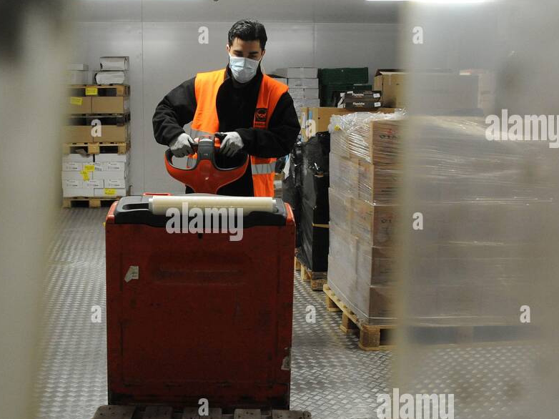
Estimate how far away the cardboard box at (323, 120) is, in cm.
515.6
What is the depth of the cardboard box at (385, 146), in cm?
369.3
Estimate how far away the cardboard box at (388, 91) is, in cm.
527.0
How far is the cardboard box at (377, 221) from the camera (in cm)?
374.4
